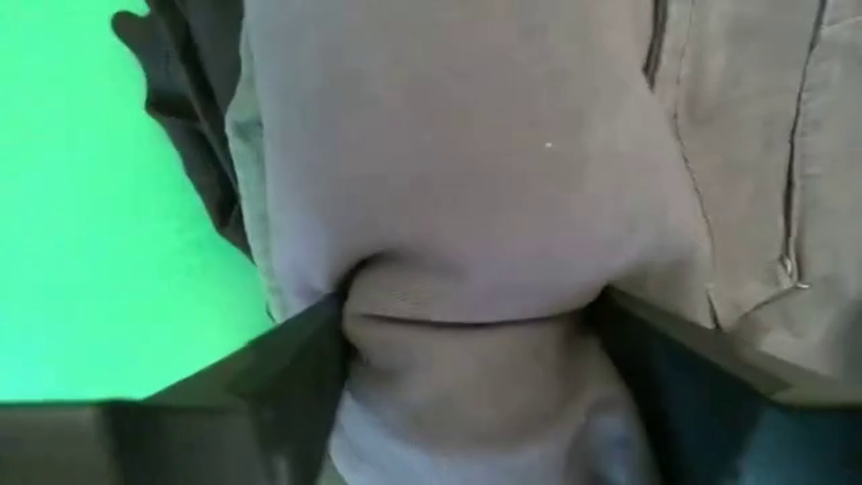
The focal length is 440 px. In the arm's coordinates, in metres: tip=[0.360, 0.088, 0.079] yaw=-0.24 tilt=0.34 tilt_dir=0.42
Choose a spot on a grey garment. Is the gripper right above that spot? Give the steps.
Grey garment: pixel (477, 175)
Spot straight below the gripper: (473, 317)
Offset right in the image ≈ -0.006 m
Offset up in the image ≈ 0.036 m
Image right, in the arm's axes = (cos(yaw), sin(yaw)) = (cos(-0.24), sin(-0.24)) = (0.971, -0.238)
Image up, in the arm's axes = (-sin(yaw), cos(yaw)) = (0.238, 0.971)
Move = offset right * image right + offset up * image up = -0.006 * (0.971, -0.238) + 0.036 * (0.238, 0.971) = (0.003, 0.036) m
Goal = tip + move = (0.360, 0.088) + (0.003, 0.036) = (0.363, 0.124) m
Length of the move = sqrt(0.003^2 + 0.036^2) = 0.036 m
Lined up (within 0.02 m)? 0.036 >= 0.02, so no
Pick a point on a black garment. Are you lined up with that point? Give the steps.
Black garment: pixel (181, 41)
Spot straight below the gripper: (473, 317)
Offset right in the image ≈ -0.078 m
Offset up in the image ≈ 0.080 m
Image right, in the arm's axes = (cos(yaw), sin(yaw)) = (cos(-0.24), sin(-0.24)) = (0.971, -0.238)
Image up, in the arm's axes = (-sin(yaw), cos(yaw)) = (0.238, 0.971)
Move = offset right * image right + offset up * image up = -0.078 * (0.971, -0.238) + 0.080 * (0.238, 0.971) = (-0.057, 0.096) m
Goal = tip + move = (0.360, 0.088) + (-0.057, 0.096) = (0.303, 0.184) m
Length of the move = sqrt((-0.057)^2 + 0.096^2) = 0.112 m
Lined up (within 0.02 m)? 0.112 >= 0.02, so no
